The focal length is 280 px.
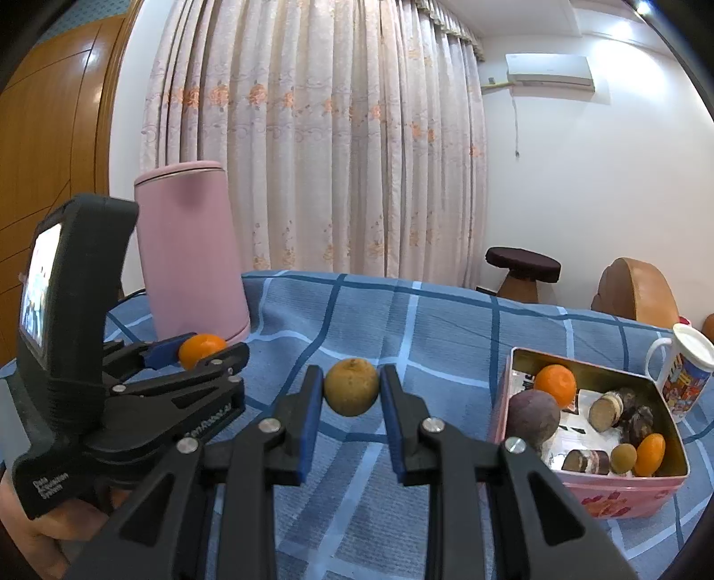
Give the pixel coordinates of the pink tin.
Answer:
[625, 495]

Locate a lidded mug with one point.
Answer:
(685,379)

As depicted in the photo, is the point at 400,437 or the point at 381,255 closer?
the point at 400,437

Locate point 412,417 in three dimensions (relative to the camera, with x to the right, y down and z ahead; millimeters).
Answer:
(21, 37, 82)

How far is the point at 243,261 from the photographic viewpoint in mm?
1033

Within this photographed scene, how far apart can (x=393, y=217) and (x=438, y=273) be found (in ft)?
2.524

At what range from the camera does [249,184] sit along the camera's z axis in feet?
3.058

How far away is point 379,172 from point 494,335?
1192 mm

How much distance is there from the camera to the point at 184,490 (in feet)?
0.151

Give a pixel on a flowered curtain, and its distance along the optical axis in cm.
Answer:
(312, 156), 108.2 cm

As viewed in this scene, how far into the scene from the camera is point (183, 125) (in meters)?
0.681

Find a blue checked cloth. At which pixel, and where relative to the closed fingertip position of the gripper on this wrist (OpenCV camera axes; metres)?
(446, 321), offset (0.114, -0.017, 0.178)

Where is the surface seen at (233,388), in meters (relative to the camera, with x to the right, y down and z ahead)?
(-0.053, 0.039, 0.116)

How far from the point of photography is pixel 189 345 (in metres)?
0.165

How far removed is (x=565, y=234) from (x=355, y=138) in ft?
6.246

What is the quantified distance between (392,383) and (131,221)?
11.5cm

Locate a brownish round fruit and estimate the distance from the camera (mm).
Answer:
(350, 387), 109 mm

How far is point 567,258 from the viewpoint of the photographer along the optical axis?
1.768 meters

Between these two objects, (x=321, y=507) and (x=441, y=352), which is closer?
(x=321, y=507)

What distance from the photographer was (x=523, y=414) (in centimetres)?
15.6

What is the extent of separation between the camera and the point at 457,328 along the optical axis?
0.300 metres

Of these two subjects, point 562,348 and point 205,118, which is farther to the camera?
point 205,118
